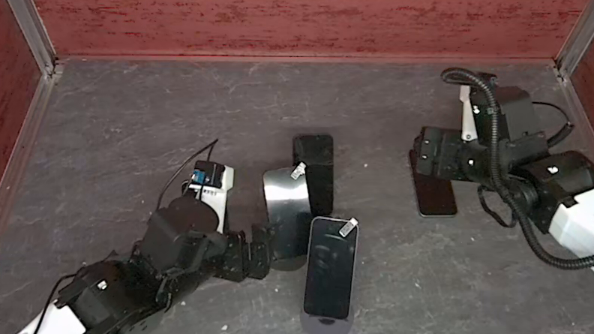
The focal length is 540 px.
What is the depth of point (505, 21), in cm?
118.3
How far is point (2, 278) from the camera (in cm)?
91.7
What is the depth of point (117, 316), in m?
0.519
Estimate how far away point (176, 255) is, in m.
0.561
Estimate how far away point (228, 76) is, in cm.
120.5
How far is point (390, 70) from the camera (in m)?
1.220
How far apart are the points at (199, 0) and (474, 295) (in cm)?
76.6
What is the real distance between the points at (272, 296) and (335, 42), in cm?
58.7
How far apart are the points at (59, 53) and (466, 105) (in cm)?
97.3
